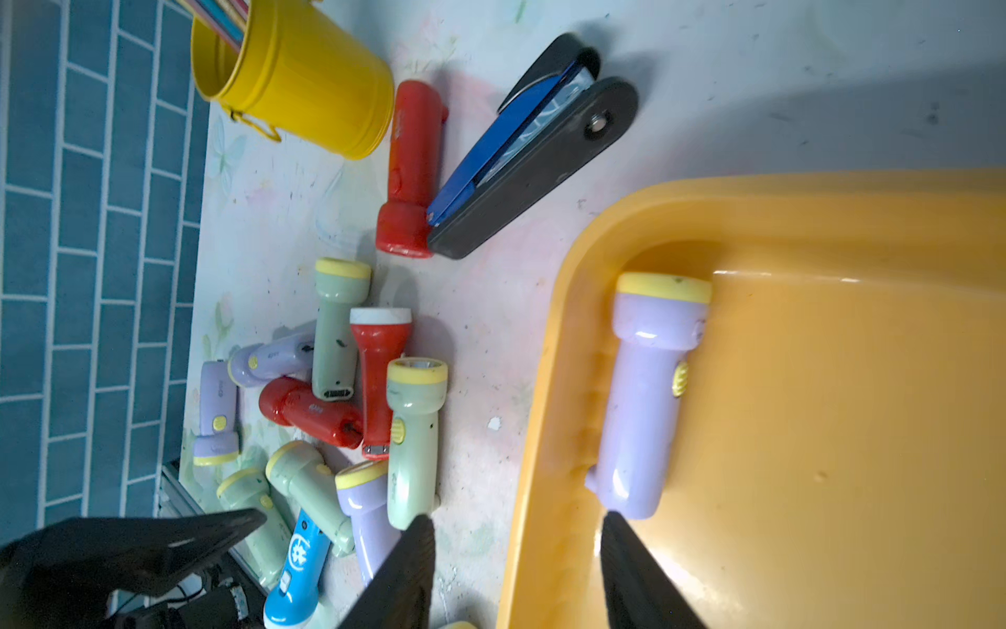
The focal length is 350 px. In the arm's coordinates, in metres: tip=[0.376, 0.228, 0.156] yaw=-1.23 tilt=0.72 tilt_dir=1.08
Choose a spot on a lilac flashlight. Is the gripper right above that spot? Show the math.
Lilac flashlight: pixel (647, 393)
Spot straight below the gripper: (612, 436)
Gap right in the image ≈ 0.018 m
Gap up in the image ≈ 0.023 m
Image right, in the arm's axes = (cos(yaw), sin(yaw)) = (cos(-1.23), sin(-1.23)) = (0.334, -0.942)
Image up, in the arm's axes = (-sin(yaw), cos(yaw)) = (0.942, 0.334)
Move = gap right * image right + gap up * image up = 0.018 * (0.334, -0.942) + 0.023 * (0.942, 0.334) = (0.028, -0.009) m
Target = tip + move = (0.376, 0.228) + (0.028, -0.009) = (0.404, 0.219) m
Distance to move = sqrt(0.028^2 + (-0.009)^2) = 0.029 m
Lined up (within 0.02 m)? 0.029 >= 0.02, so no
